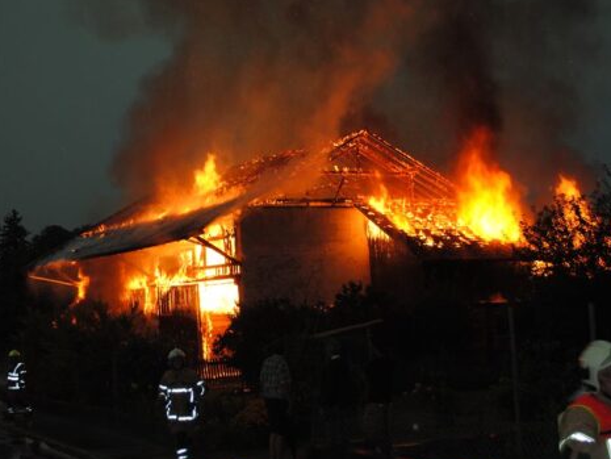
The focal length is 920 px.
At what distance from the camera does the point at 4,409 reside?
21.0 meters

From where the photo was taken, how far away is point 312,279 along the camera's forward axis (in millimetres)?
24973

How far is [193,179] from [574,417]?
27.0m

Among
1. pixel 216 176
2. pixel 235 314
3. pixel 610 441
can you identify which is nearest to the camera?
pixel 610 441

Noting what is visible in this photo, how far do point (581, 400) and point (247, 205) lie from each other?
1862 centimetres

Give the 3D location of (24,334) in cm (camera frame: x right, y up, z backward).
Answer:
(-710, -266, -2303)

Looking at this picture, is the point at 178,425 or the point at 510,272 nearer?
the point at 178,425

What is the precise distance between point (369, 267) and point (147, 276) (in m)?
7.66

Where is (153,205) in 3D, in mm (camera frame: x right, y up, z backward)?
(-5228, 811, -31350)

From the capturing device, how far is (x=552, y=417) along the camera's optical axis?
28.9 feet

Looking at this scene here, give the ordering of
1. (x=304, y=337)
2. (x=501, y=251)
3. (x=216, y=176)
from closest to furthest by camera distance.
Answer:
(x=304, y=337) → (x=501, y=251) → (x=216, y=176)

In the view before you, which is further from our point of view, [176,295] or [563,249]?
[176,295]

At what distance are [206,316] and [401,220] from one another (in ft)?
20.0

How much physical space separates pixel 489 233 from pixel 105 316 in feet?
39.1

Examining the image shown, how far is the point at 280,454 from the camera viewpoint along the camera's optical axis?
1068 cm

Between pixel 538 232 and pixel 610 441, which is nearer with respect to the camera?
pixel 610 441

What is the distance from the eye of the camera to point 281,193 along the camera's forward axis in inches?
963

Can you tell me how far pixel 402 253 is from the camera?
80.7 feet

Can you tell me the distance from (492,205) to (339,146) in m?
5.46

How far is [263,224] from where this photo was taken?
2459cm

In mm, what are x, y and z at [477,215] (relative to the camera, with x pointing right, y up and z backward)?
(5012, 421, -26799)

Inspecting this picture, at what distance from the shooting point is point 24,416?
1752 centimetres

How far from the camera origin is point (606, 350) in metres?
4.51
